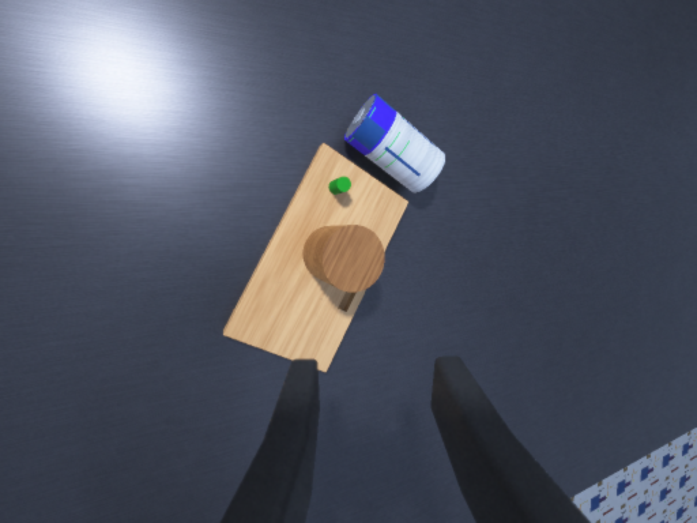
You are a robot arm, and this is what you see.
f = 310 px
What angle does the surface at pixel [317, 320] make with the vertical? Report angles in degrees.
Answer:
About 90 deg.
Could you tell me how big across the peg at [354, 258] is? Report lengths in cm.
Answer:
About 3.6 centimetres.
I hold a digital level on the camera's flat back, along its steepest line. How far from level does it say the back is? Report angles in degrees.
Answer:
About 23 deg.
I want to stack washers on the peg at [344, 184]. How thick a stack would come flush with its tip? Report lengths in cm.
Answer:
About 1.6 centimetres.
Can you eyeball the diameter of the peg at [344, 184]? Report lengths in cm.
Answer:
About 0.9 centimetres.
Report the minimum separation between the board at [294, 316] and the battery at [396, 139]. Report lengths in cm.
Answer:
About 0.7 centimetres.
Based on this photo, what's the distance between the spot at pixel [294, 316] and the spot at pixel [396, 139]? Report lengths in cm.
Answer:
About 12.8 centimetres.
